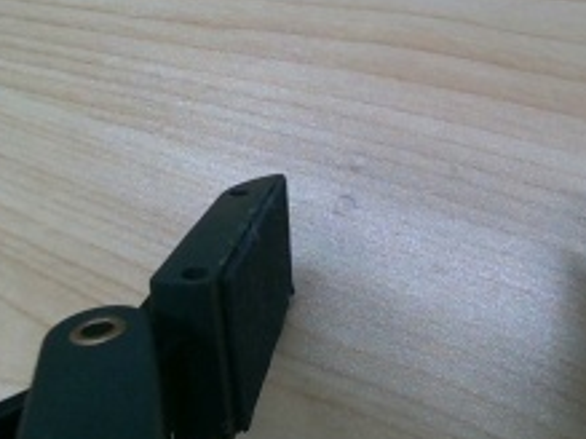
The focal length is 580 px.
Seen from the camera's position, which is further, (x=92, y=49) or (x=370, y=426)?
(x=92, y=49)

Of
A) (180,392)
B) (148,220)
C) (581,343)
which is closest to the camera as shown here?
(180,392)

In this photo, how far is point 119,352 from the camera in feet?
0.214

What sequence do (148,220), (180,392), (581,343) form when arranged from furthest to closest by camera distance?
(148,220), (581,343), (180,392)

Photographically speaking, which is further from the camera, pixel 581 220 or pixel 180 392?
pixel 581 220

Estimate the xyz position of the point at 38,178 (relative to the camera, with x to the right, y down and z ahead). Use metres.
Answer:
(-0.052, -0.009, 0.134)

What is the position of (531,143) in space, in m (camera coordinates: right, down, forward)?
(0.052, -0.017, 0.119)

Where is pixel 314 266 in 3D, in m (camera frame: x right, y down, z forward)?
(0.005, 0.009, 0.115)

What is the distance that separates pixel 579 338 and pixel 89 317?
0.265 ft

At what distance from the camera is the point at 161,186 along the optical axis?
0.421 feet

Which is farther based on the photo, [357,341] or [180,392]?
[357,341]

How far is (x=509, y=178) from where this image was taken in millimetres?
117

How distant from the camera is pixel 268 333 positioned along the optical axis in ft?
0.281

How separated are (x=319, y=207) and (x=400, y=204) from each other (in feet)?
0.054

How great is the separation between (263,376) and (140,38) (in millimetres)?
99

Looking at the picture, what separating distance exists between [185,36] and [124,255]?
0.058 m

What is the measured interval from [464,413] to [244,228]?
52mm

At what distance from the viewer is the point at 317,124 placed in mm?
130

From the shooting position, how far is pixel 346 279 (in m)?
0.113

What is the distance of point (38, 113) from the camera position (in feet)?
0.465

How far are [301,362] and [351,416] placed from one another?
13 mm

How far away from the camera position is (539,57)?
12.9cm

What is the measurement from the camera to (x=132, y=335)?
0.222 feet
